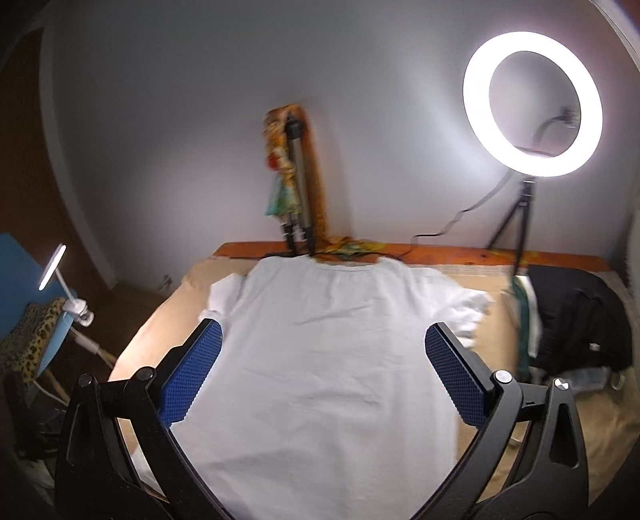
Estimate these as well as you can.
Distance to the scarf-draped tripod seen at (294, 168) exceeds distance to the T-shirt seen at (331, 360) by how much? ~0.144 metres
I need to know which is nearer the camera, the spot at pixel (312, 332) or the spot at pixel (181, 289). The spot at pixel (312, 332)
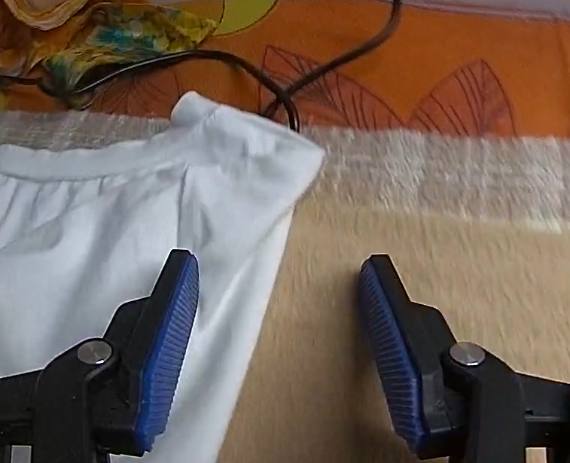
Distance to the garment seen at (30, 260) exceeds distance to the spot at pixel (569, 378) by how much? ~0.038 metres
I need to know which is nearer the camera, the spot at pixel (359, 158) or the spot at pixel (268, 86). The spot at pixel (359, 158)
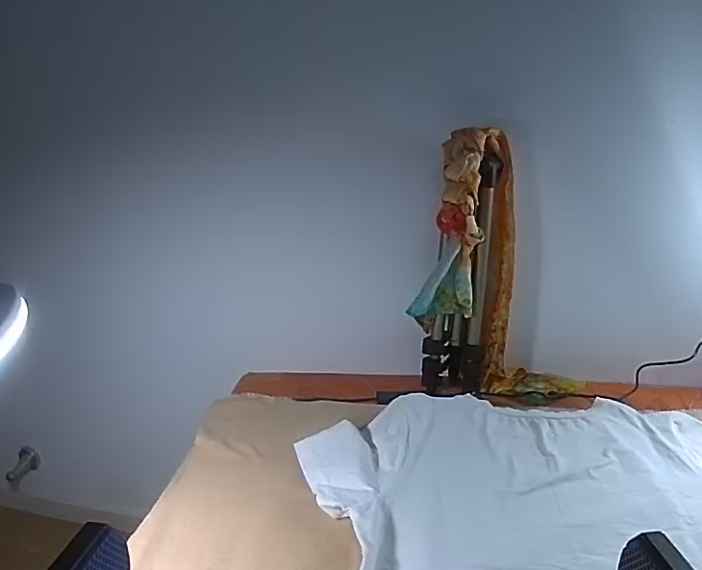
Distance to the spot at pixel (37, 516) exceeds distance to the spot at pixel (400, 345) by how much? ~0.245 metres
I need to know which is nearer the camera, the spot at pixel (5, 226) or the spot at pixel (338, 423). The spot at pixel (338, 423)
